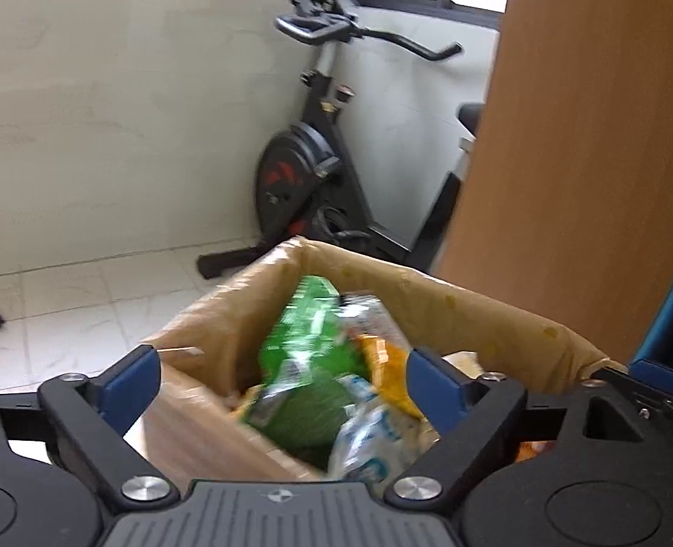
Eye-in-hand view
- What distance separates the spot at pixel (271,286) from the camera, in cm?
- 32.7 centimeters.
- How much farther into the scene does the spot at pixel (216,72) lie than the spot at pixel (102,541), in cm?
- 134.9 centimeters.
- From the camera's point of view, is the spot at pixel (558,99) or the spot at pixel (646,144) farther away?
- The spot at pixel (558,99).
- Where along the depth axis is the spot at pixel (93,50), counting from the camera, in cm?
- 113.2 centimeters.
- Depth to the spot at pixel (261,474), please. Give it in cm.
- 18.6 centimeters.
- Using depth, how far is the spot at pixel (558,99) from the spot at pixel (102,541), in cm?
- 51.4 centimeters.
